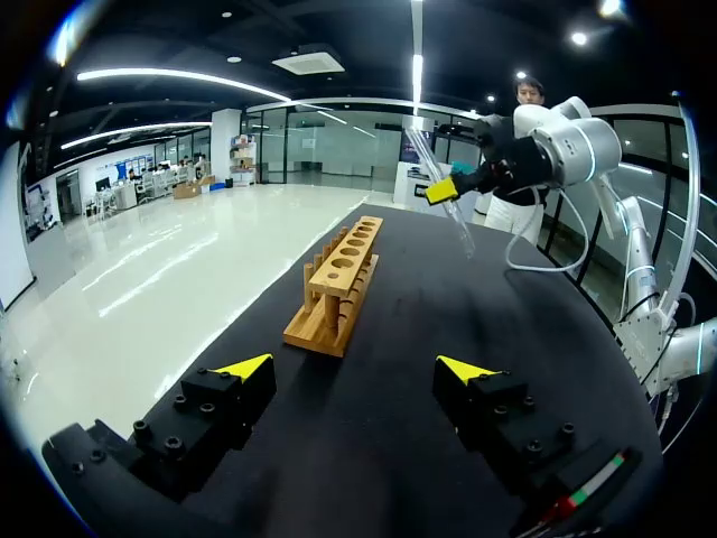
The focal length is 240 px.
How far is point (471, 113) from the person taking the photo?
13.790ft

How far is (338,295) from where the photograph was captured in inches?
8.20

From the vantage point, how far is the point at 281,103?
4.780m

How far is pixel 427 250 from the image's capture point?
1.784 ft

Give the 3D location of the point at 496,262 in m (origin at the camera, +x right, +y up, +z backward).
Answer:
(0.329, 0.026, -0.518)

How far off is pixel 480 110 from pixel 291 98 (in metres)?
4.617

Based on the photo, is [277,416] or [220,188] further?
[220,188]

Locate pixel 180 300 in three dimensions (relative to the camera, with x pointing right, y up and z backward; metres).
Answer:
(-1.489, -0.223, -1.489)

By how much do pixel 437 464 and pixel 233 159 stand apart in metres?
6.958

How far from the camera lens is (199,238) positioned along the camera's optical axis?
2637 mm

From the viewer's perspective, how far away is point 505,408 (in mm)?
62

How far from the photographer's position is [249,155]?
5.180 meters

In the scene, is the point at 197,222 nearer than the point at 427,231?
No

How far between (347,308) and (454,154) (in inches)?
231.84

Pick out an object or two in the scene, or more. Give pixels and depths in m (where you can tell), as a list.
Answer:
- rack (342, 279): 0.221 m
- tube (463, 234)

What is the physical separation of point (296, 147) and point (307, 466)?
669.5 cm

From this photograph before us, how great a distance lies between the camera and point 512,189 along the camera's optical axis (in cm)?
25.2

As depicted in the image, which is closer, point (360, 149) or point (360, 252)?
point (360, 252)
